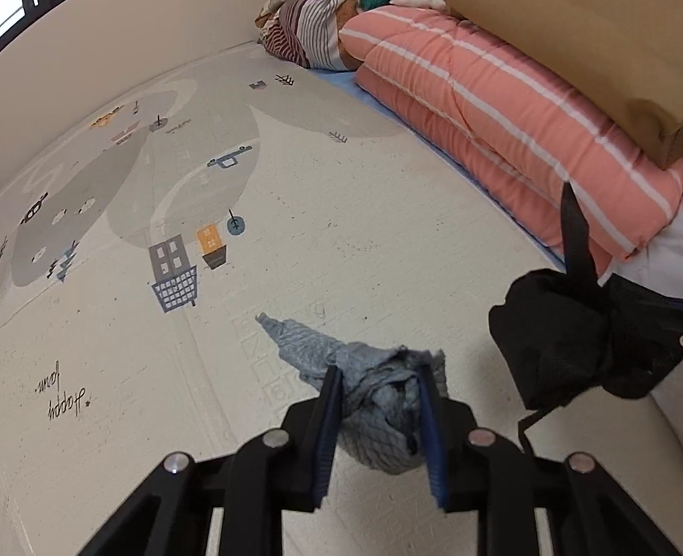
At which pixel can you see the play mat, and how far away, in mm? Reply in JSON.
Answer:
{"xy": [323, 222], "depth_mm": 382}

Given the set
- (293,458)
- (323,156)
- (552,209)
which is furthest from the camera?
(323,156)

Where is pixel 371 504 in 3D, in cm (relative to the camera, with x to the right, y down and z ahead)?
(1.9, 18.4, 22.7)

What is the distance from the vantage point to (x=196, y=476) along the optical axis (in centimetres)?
6.6

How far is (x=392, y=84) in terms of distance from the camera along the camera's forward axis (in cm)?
47.6

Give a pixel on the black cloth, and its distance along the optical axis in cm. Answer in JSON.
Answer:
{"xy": [556, 337], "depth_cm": 14.5}

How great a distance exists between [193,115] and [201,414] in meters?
0.609

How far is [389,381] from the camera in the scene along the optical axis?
12.4cm

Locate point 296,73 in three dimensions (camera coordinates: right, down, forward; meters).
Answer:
(-0.119, -0.479, 0.676)

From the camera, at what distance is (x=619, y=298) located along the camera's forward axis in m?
0.128

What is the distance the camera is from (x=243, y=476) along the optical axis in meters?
0.063

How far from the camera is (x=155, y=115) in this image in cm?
64.7

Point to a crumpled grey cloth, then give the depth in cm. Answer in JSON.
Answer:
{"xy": [377, 402], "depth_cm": 12.0}

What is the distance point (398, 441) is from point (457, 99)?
387 millimetres

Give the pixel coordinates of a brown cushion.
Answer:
(612,32)

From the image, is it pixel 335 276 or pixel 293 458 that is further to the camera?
pixel 335 276

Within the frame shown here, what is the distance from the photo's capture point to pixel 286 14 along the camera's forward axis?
2.005 ft

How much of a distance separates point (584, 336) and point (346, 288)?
9.16 inches

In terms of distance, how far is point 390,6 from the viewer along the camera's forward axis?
1.457ft

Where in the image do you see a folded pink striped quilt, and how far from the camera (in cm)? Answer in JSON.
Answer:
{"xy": [513, 119], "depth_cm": 29.4}

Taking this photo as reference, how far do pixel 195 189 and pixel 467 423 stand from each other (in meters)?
0.462

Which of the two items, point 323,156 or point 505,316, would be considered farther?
point 323,156
